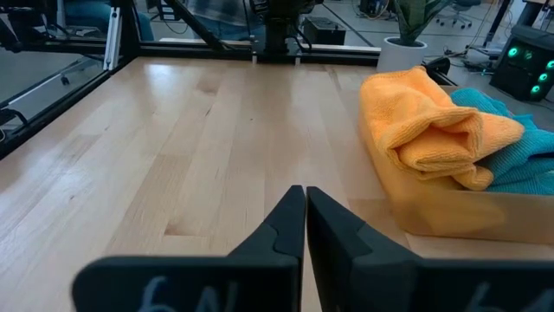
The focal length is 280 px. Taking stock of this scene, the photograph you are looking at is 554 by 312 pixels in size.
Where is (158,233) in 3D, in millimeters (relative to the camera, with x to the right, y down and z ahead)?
(-110, 71, 260)

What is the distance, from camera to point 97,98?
47.3 cm

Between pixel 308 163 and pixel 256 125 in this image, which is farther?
pixel 256 125

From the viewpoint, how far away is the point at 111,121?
0.41m

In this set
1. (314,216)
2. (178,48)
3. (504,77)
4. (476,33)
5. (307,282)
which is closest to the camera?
(314,216)

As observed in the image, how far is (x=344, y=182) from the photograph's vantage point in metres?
0.33

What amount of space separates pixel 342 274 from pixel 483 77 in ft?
9.88

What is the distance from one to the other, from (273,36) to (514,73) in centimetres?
240.9

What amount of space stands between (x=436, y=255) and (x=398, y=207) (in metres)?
0.05

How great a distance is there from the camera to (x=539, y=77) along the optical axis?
202.8 cm

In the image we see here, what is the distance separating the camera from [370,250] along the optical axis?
0.197ft

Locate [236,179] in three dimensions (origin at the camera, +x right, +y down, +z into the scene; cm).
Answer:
(-4.7, 2.6, 32.7)

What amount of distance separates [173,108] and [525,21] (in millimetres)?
3072

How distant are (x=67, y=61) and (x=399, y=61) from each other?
692 mm

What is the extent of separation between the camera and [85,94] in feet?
1.59

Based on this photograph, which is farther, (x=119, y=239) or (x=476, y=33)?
(x=476, y=33)

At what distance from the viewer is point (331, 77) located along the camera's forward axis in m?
0.62

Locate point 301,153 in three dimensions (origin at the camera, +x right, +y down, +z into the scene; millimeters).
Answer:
(33, -4, 378)

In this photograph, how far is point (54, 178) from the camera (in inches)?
12.24

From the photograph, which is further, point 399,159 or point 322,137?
point 322,137

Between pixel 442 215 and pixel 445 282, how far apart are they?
26.5 cm

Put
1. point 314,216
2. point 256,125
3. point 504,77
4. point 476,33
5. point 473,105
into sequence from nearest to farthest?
point 314,216 < point 473,105 < point 256,125 < point 504,77 < point 476,33

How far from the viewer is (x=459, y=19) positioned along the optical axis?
3118 millimetres
